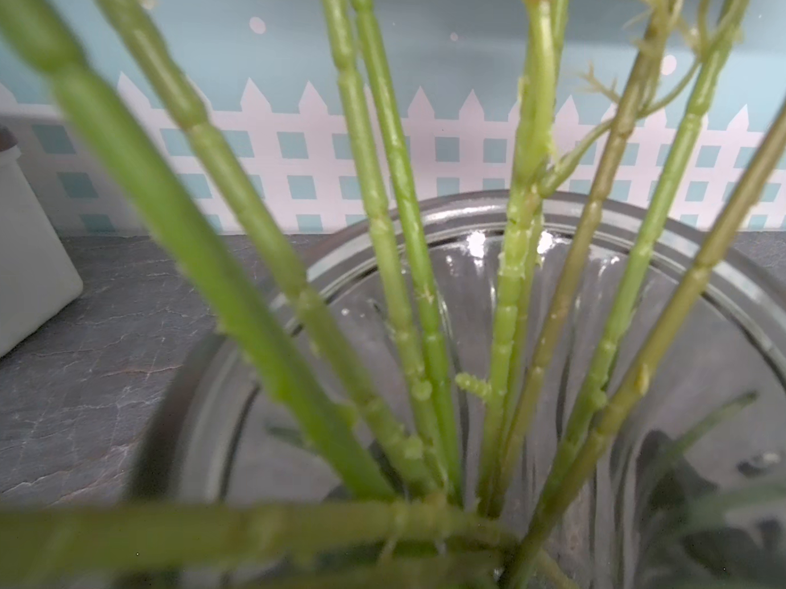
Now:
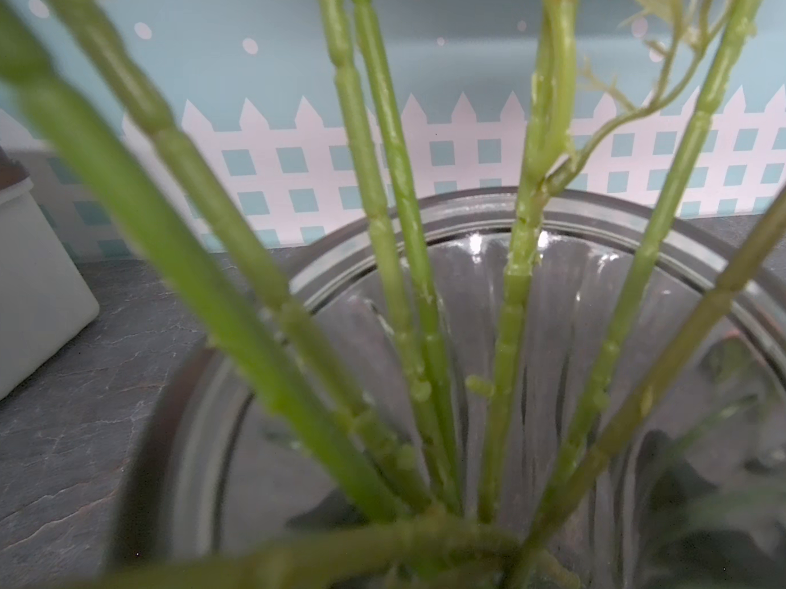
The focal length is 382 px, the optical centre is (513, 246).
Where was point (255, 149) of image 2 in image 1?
[255, 131]
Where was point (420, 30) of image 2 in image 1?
[434, 24]
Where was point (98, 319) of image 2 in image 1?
[81, 298]
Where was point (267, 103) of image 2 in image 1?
[270, 86]
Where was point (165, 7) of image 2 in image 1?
out of view
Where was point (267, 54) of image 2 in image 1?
[275, 35]
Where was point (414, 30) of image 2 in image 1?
[428, 23]
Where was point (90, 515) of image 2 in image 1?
[71, 505]
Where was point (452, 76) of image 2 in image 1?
[462, 73]
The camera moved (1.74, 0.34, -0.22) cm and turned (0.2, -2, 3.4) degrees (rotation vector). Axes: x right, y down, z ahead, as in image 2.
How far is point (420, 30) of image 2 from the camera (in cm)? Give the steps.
Same point in image 1: (434, 24)
Lens distortion: small, but non-square pixels can throw off triangulation
Depth by eye ≈ 41.9 cm
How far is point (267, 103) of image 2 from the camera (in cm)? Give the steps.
Same point in image 1: (270, 86)
Lens distortion: small, but non-square pixels can throw off triangulation
Depth by eye ≈ 43.3 cm
